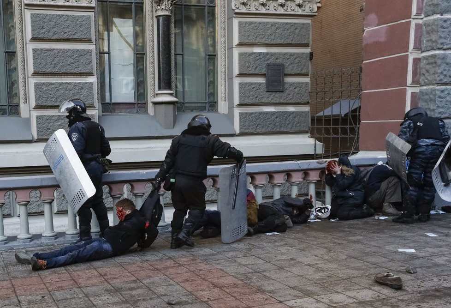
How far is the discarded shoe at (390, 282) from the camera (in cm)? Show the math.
Edges: (374, 276), (402, 285)
Physical span parallel to the image plane ≈ 29.4 cm
Apparent span = sqrt((402 - 374)^2 + (285 - 276)^2) = 29 px
Focal length ≈ 530 px
Distance from the camera = focal length * physical span / apparent span = 530 * 29.4 / 29 = 537.3 cm
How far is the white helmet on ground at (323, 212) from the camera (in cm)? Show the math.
Edges: (313, 212), (330, 212)
Physical span parallel to the image plane ≈ 28.6 cm
Apparent span = 330 - 313 = 17 px
Distance from the camera = focal length * physical span / apparent span = 530 * 28.6 / 17 = 891.6 cm
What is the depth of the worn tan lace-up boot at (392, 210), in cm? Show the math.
Edges: (382, 208), (401, 212)
Physical span parallel to the image plane ≈ 32.9 cm
Apparent span = sqrt((401 - 382)^2 + (212 - 208)^2) = 19 px
Distance from the camera = focal length * physical span / apparent span = 530 * 32.9 / 19 = 917.7 cm
